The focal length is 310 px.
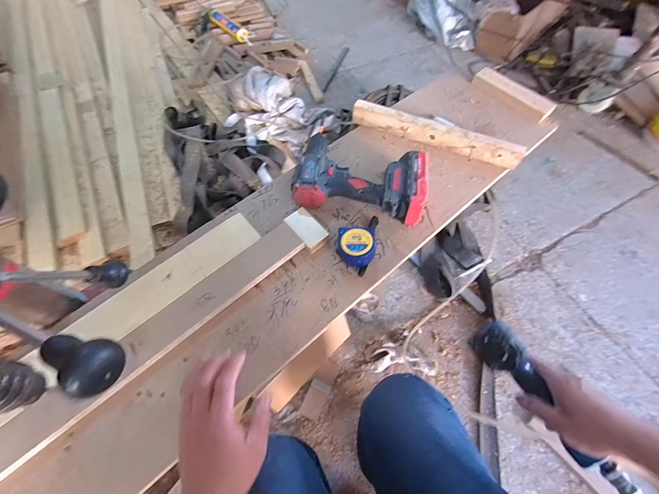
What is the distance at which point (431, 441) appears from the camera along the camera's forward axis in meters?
0.37

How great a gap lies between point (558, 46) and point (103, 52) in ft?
6.84

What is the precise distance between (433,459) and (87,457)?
0.43 m

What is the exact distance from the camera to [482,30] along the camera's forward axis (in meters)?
1.46

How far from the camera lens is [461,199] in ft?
1.85

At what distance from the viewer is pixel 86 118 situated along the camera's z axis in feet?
3.70

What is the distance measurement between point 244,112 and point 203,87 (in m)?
0.29

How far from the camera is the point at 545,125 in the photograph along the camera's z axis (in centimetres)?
66.5

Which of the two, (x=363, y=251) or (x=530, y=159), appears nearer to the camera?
(x=363, y=251)

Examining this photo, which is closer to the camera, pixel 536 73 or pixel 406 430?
pixel 406 430

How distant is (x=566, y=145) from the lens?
49.71 inches

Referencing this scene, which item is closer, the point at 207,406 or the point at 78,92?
the point at 207,406

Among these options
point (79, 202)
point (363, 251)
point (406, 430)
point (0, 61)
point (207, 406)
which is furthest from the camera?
point (0, 61)

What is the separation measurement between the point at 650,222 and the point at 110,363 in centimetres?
150.8

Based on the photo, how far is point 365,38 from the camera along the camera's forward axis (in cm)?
162.9

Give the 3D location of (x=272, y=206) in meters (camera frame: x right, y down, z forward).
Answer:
(-0.104, -0.074, 0.563)

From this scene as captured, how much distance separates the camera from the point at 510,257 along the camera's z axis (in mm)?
1002

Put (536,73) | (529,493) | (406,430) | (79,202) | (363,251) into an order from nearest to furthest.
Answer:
(406,430) → (363,251) → (529,493) → (79,202) → (536,73)

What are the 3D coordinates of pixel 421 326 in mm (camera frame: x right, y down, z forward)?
(264, 228, 884)

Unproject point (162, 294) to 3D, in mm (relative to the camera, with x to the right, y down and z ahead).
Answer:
(-253, 72, 465)

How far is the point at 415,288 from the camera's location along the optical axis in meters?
0.94

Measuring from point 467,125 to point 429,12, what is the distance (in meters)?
1.29

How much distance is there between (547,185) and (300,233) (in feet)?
3.61
